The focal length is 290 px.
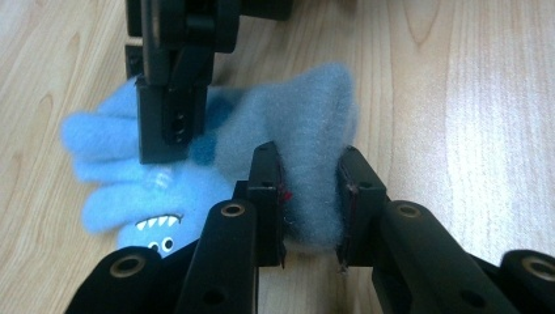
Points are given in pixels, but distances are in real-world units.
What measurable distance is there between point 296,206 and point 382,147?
0.055 m

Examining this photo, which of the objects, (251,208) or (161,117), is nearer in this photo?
(251,208)

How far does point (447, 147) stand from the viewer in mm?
110

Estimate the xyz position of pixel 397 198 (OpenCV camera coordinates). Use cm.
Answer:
(4.6, 1.6, 10.9)

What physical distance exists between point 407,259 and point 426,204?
56mm

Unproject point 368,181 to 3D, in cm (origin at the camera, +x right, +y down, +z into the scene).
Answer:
(2.4, 0.6, 7.5)

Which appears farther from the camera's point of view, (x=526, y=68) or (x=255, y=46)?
(x=255, y=46)

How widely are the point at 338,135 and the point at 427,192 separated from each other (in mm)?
45

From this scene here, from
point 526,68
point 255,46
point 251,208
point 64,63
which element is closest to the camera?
point 251,208

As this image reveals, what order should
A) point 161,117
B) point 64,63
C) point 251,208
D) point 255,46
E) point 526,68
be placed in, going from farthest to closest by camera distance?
point 64,63, point 255,46, point 526,68, point 161,117, point 251,208

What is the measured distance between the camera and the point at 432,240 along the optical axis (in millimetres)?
60

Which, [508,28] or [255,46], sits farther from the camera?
[255,46]

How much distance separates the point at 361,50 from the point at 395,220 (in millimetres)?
96

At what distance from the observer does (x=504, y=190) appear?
0.329ft

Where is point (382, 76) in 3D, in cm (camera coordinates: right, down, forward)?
(4.7, -3.6, 12.8)

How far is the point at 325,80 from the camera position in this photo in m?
0.091

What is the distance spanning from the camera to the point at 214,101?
0.115 metres

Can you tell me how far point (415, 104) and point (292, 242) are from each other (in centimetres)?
8.0

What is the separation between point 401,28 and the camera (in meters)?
0.134

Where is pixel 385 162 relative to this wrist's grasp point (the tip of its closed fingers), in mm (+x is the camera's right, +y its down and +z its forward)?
(34, -5, 1)

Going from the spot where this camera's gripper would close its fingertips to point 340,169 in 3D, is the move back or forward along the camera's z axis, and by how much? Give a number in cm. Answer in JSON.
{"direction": "back", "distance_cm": 3.0}

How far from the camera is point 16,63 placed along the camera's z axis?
21.1 centimetres

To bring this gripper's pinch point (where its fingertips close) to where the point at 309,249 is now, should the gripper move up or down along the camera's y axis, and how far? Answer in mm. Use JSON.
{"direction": "down", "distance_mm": 20}

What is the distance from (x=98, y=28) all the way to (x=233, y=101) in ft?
0.497

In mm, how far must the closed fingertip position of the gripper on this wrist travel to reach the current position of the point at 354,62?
63

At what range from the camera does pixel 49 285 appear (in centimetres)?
13.6

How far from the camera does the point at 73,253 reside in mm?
139
